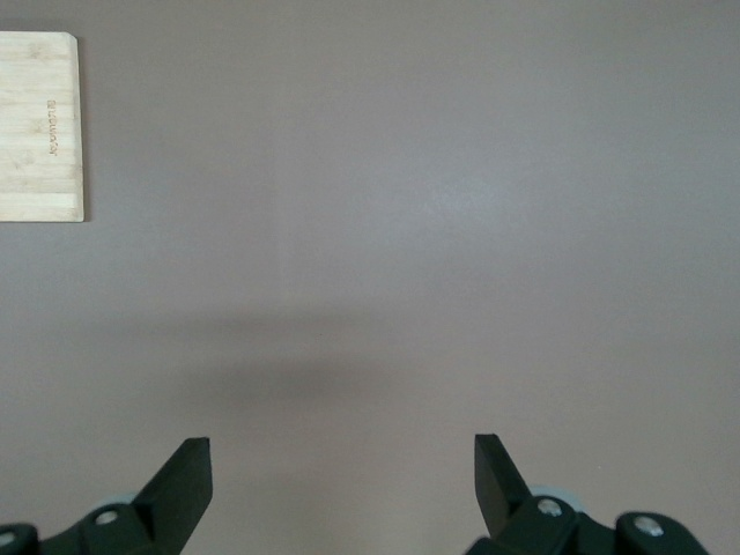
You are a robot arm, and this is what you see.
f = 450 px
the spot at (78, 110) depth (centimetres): 58.2
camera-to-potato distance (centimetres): Potato not visible
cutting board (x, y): (41, 128)
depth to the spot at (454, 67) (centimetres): 57.9
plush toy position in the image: Not visible
